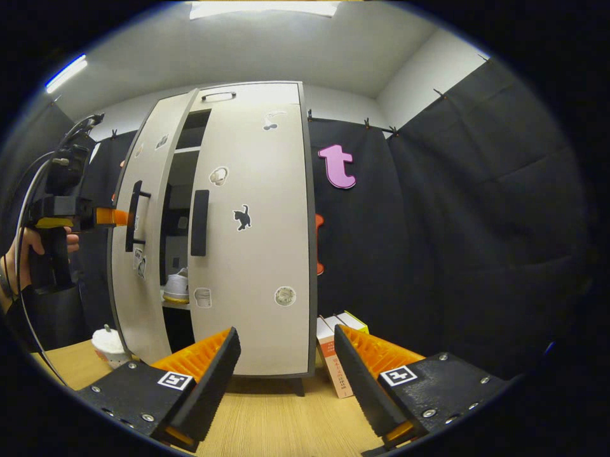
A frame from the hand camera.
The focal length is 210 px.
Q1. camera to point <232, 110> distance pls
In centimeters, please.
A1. ~49.0 cm.

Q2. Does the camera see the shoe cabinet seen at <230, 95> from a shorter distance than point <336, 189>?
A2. Yes.

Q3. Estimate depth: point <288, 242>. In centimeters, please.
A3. ~44.4 cm.

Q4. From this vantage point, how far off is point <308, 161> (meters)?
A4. ~0.485 m.

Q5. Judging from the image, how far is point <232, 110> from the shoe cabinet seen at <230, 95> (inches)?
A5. ~3.9 in.

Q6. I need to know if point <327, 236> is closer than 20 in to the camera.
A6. No.

